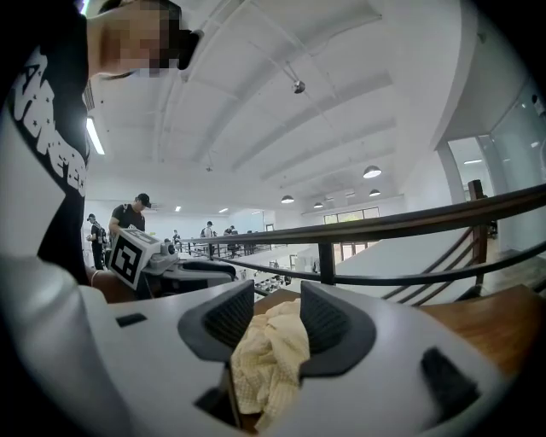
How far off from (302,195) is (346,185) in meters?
2.42

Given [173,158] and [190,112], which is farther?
[173,158]

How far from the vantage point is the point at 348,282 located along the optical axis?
464 mm

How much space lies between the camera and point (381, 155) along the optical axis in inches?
149.87

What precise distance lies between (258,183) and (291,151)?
231.6cm

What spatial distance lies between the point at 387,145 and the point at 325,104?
10.048ft

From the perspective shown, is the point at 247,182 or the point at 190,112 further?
the point at 247,182

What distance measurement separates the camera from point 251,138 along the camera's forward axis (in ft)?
11.58

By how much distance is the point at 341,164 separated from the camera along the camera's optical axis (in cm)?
484.7

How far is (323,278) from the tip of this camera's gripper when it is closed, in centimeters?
51.5

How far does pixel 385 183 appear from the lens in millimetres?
4970

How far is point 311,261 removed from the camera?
9135 millimetres

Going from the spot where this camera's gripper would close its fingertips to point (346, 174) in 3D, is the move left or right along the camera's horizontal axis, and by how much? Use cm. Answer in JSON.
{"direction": "right", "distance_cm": 335.5}

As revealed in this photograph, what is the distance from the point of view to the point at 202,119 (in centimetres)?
239.0

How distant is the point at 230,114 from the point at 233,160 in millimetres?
2254

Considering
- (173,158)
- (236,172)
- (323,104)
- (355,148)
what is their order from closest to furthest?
(323,104) → (173,158) → (355,148) → (236,172)

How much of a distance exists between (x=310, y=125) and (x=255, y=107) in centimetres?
159.5

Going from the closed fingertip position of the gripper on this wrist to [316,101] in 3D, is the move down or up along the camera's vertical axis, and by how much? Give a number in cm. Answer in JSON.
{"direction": "up", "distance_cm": 286.6}

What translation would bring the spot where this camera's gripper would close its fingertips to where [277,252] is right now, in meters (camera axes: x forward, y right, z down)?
(6.925, 0.096, 1.830)

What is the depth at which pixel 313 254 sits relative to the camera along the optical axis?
29.696 feet

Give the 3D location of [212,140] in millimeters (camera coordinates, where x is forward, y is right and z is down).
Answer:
(3081, -1806, -2203)

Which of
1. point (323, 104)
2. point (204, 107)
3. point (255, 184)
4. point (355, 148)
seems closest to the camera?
point (204, 107)

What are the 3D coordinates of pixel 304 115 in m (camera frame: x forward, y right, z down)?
(2.793, 0.753, -2.688)

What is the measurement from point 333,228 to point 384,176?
22.751 feet

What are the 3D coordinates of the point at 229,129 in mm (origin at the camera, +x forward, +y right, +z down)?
(2946, -1242, -2401)

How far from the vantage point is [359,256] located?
5.417 ft
